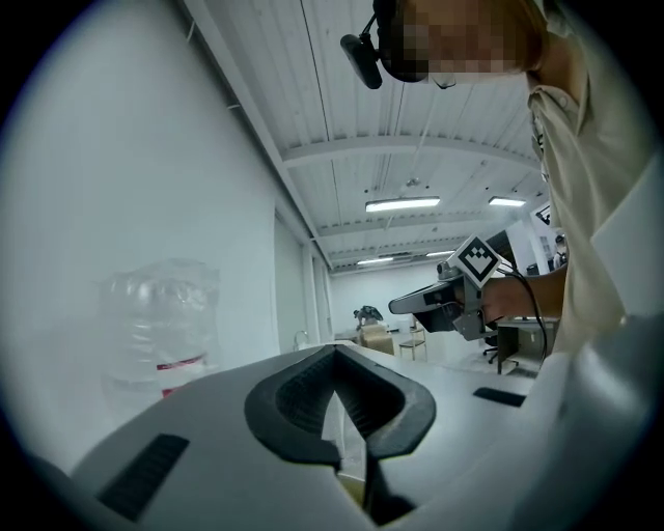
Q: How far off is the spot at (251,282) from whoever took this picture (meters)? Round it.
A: 1.03
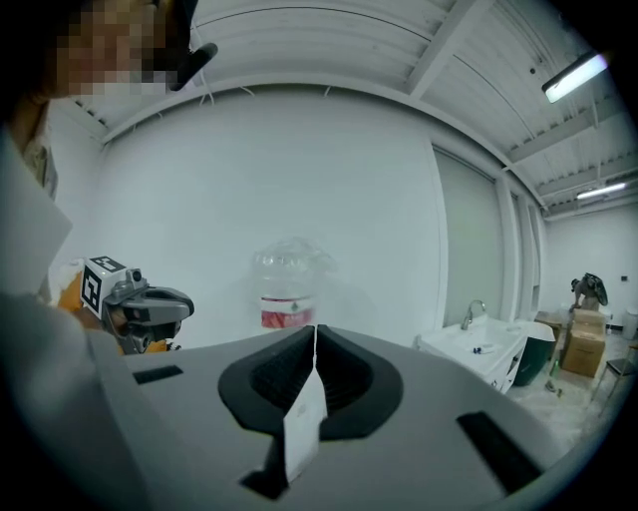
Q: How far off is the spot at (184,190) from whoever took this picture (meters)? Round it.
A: 0.80
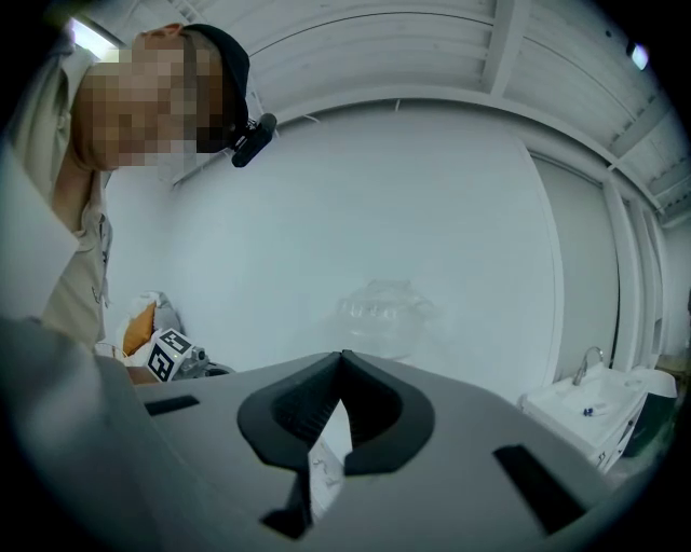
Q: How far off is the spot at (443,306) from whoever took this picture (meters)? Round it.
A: 0.69
